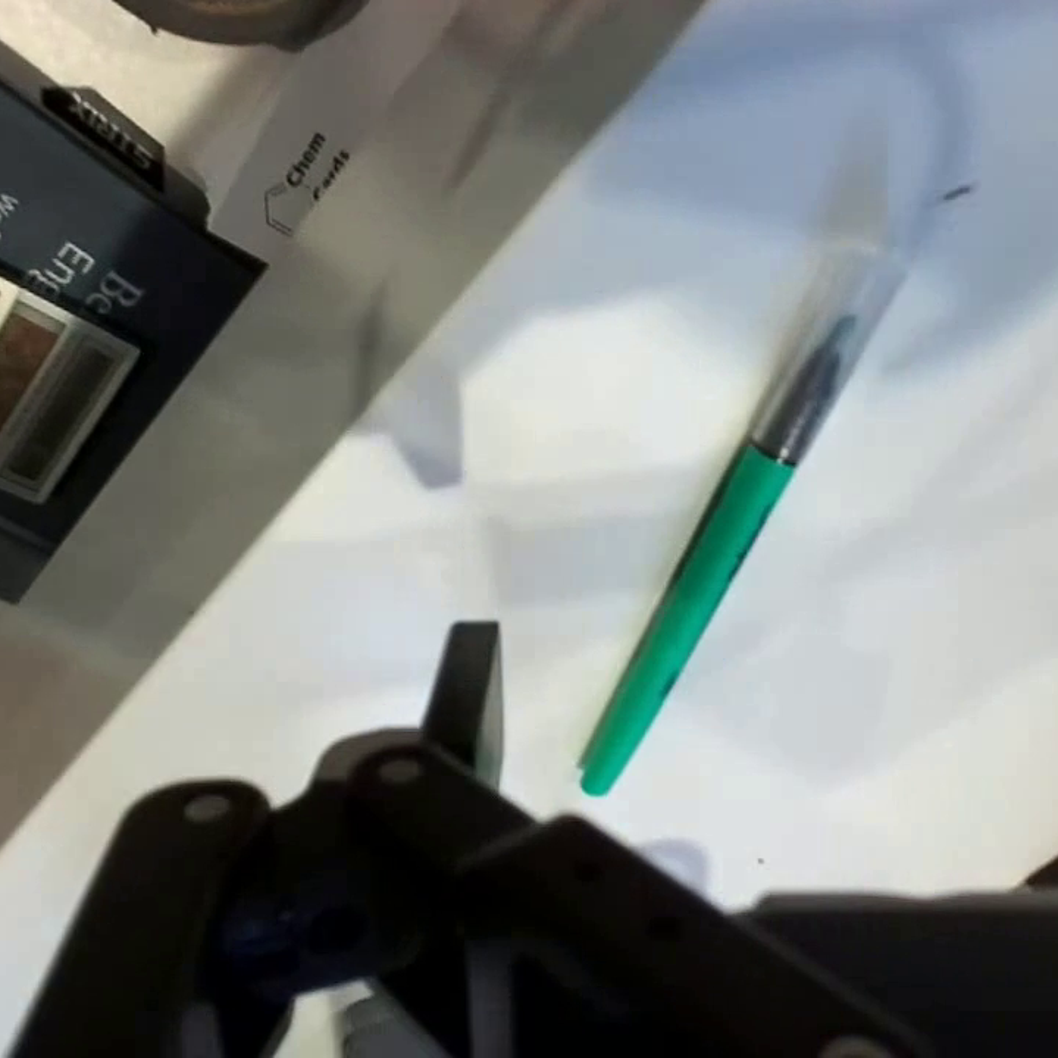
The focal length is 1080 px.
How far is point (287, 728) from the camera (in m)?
0.218
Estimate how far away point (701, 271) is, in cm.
19.3
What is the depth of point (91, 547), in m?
0.314
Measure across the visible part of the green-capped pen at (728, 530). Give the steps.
Physical span ≈ 13.4 cm
Edges: (589, 792), (878, 250)
Span in pixels = √((878 - 589)² + (792 - 250)²) = 614 px
